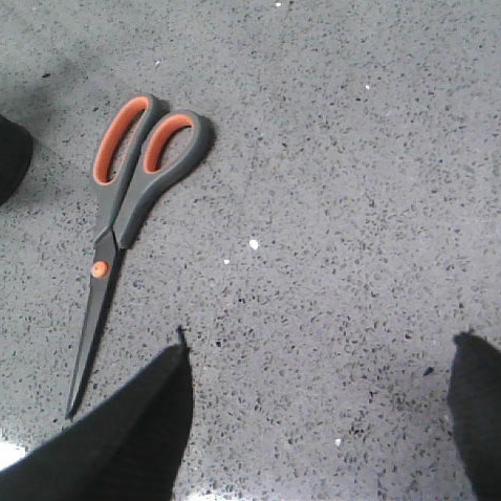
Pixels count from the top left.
**Which way is the scissors, left or right of the gripper jaws?**
left

